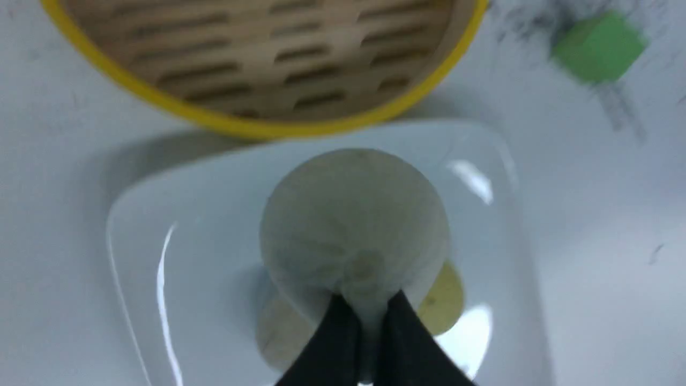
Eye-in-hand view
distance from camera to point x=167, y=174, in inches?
9.8 inches
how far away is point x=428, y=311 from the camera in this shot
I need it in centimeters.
25.7 centimeters
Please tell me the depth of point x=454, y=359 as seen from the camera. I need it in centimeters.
31.3 centimeters
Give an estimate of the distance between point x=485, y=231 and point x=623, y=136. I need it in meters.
0.126 meters
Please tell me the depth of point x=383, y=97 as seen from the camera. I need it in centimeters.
25.6 centimeters
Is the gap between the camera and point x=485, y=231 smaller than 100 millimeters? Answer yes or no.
no
